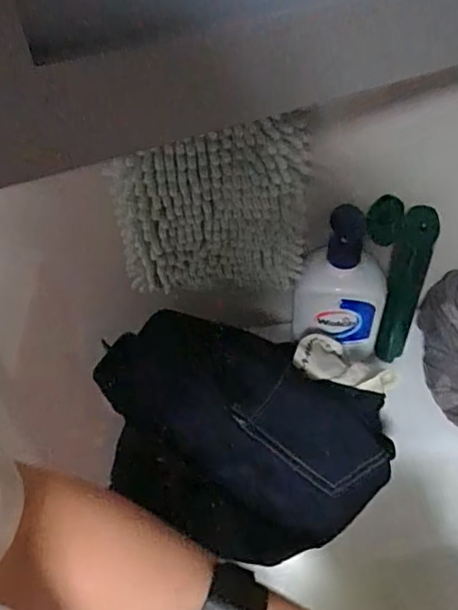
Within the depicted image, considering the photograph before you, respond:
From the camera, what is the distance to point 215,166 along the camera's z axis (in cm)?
42.1

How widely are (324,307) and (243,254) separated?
0.107 m

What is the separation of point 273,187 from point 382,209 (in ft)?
0.428

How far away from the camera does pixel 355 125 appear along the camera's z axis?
0.444 metres

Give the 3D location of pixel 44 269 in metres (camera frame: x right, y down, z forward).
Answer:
(-0.174, -0.033, 0.537)

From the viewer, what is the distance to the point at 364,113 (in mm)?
435

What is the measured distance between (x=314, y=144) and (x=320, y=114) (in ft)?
0.118

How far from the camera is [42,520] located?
33.4 centimetres

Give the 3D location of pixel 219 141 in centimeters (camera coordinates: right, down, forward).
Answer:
(-0.6, -11.5, 40.0)

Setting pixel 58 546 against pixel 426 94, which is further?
pixel 426 94

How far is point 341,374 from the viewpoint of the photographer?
49.2 centimetres

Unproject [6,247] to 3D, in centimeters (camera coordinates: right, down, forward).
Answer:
(-19.7, -5.1, 50.4)

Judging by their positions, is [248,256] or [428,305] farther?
[428,305]

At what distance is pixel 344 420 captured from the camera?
497 mm

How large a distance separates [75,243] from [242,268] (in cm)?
15.1

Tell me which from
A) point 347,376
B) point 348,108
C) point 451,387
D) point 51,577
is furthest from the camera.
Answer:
point 451,387

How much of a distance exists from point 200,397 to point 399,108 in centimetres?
29.4

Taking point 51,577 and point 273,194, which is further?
point 273,194

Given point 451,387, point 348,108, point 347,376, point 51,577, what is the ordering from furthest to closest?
1. point 451,387
2. point 347,376
3. point 348,108
4. point 51,577

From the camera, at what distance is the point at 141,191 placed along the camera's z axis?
1.439 feet

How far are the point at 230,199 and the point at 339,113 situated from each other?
0.343 feet

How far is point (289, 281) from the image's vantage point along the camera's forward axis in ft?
1.767

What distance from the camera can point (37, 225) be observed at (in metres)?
0.479
